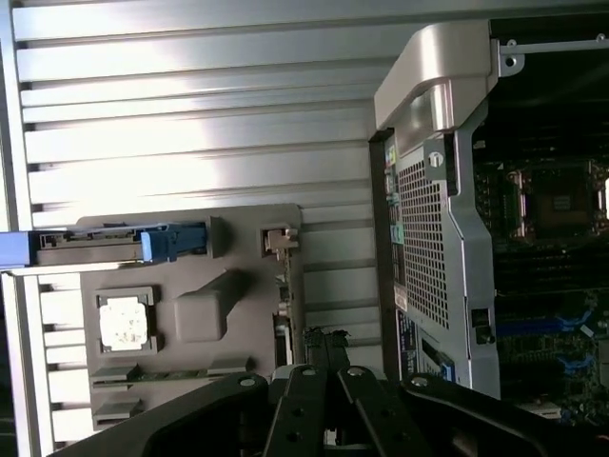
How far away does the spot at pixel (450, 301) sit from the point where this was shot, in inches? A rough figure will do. 9 in from the camera.
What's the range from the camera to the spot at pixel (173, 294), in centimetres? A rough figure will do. Its depth is about 36 cm.
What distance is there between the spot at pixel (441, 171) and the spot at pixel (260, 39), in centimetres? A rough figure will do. Just about 24 cm.
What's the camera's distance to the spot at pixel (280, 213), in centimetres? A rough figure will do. 37 cm or so.
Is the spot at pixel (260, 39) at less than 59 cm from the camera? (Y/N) Y
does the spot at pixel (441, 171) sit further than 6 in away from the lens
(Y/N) Y
